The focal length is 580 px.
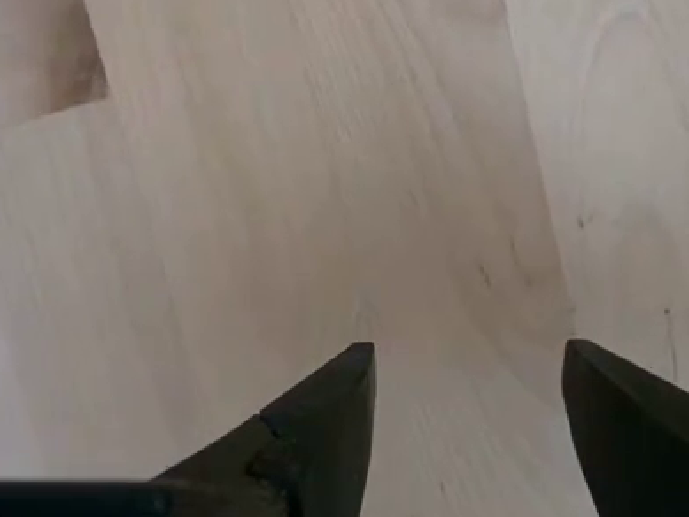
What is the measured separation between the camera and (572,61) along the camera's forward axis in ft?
0.397

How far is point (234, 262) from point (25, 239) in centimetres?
5.3

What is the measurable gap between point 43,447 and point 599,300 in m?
0.145

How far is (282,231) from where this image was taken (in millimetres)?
138

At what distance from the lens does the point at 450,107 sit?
0.417 feet

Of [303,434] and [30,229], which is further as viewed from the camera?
[30,229]

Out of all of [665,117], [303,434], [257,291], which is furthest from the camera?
[257,291]

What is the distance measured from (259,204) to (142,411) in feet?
0.200

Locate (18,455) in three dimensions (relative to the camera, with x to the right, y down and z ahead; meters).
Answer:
(-0.084, 0.051, 0.158)

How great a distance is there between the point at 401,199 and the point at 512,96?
34mm

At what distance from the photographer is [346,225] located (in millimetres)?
135

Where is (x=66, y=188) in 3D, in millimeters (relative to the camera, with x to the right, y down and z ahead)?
(-66, -17, 146)

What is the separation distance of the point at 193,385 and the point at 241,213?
4.5cm

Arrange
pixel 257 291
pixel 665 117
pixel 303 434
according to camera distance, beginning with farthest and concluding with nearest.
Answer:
pixel 257 291
pixel 665 117
pixel 303 434

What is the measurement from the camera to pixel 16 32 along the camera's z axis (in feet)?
0.469

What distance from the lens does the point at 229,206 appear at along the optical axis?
0.457 feet

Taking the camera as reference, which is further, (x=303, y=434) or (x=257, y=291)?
(x=257, y=291)

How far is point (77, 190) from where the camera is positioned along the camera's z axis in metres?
0.146

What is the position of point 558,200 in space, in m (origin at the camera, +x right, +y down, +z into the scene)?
(0.049, -0.013, 0.125)

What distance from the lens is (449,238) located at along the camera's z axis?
0.131 m

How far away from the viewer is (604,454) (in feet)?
0.272

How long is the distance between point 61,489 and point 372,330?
10.3 centimetres
